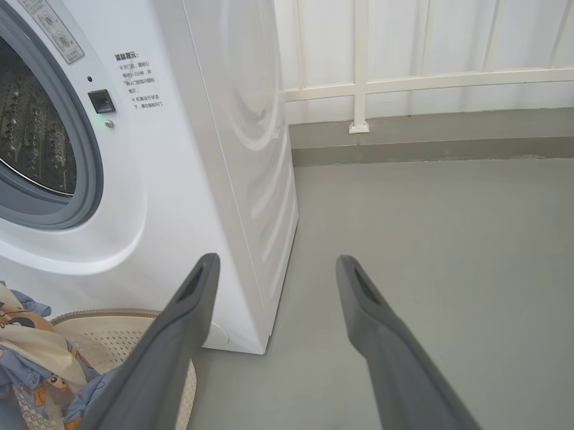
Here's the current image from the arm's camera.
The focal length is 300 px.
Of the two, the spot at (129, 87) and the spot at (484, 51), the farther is the spot at (484, 51).
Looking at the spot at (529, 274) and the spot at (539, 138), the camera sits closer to the spot at (529, 274).
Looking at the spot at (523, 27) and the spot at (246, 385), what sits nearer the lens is the spot at (246, 385).
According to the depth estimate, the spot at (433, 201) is 0.84 m from the camera.
